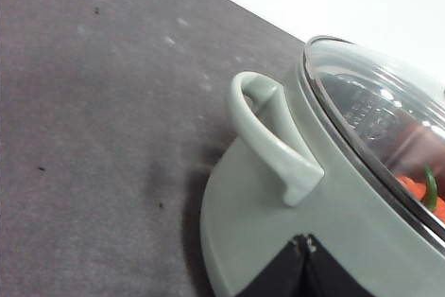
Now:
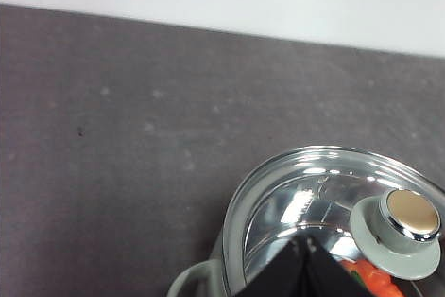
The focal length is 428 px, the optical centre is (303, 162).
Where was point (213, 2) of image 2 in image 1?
out of view
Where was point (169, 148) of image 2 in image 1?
[187, 64]
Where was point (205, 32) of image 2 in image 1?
[233, 5]
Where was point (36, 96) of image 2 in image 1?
out of view
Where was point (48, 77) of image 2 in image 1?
out of view
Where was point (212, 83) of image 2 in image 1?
[236, 40]
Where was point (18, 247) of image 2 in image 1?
out of view
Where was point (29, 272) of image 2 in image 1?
[5, 90]
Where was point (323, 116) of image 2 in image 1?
hidden
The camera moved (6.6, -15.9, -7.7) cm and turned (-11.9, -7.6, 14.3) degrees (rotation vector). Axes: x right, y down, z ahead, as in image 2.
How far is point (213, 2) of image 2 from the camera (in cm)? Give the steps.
In image 1: out of view, so can't triangulate
Estimated depth ≈ 74.6 cm
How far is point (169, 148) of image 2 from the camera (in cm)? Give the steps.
In image 1: (187, 64)
Lens distortion: small
Corrected for the turn = (187, 64) rotated by (11.9, 7.6, -14.3) degrees = (208, -3)
Parallax in y = -3 − 148 = -151 px
Pixels from centre = -3 − 162 = -165 px
Depth = (focal length × move down − pixels from centre × move ahead) / parallax = (428 × (-15.9) − (-165) × (-7.7)) / (-151) = (-6805.2 − 1270.5) / (-151) = -8075.7 / (-151) = 53.5 cm
